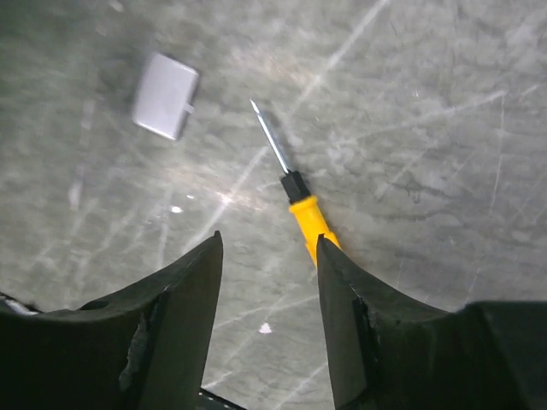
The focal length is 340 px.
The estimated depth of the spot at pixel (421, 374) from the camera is 4.7 cm.
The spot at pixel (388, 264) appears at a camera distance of 21.1 cm.
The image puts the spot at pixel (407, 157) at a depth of 19.8 cm.
